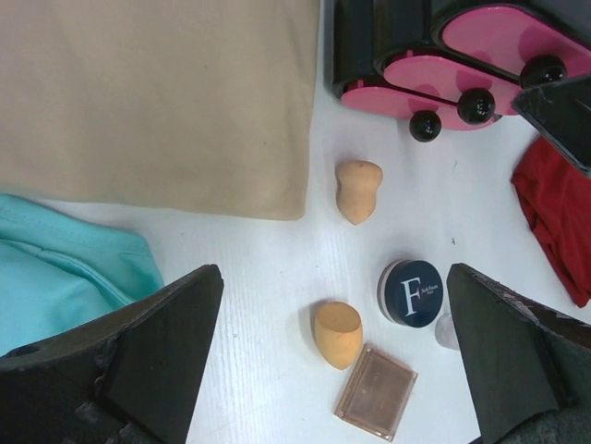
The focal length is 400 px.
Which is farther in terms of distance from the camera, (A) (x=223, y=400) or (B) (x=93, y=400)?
(A) (x=223, y=400)

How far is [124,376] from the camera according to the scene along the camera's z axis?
8.4 centimetres

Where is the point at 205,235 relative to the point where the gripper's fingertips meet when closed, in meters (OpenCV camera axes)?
(-0.080, -0.009, 0.158)

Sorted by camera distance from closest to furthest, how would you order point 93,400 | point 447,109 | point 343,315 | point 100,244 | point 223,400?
point 93,400 < point 100,244 < point 223,400 < point 343,315 < point 447,109

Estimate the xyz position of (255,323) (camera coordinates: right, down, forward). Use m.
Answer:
(-0.031, 0.080, 0.319)

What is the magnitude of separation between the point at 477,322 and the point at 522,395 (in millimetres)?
29

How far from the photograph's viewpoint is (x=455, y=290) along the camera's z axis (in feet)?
0.444

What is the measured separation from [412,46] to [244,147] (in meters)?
0.139

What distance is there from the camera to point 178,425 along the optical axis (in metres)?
0.113

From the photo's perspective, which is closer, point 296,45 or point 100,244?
point 100,244

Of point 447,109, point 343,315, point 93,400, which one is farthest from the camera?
point 447,109

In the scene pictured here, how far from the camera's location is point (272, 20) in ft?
1.020

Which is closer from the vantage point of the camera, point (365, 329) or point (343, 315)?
point (343, 315)

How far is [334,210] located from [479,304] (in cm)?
25.0

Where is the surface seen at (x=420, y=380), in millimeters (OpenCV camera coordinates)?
(127, 161, 393)

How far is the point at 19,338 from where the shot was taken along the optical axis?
235 millimetres

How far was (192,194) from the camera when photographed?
0.289m

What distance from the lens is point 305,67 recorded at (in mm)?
323

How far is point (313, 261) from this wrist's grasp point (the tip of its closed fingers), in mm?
198

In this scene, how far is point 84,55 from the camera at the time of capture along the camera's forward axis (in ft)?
0.848

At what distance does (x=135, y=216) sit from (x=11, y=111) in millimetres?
89

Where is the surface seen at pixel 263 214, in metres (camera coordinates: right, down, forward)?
(-0.024, -0.006, 0.317)

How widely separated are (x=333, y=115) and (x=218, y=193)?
0.137 meters

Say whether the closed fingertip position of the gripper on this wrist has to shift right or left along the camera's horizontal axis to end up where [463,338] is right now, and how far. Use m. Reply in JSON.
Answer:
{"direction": "right", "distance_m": 0.041}

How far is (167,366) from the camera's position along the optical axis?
105 mm

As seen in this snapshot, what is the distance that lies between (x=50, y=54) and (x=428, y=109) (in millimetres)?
288

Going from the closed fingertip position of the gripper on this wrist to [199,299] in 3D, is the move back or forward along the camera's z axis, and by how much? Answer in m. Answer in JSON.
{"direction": "back", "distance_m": 0.020}
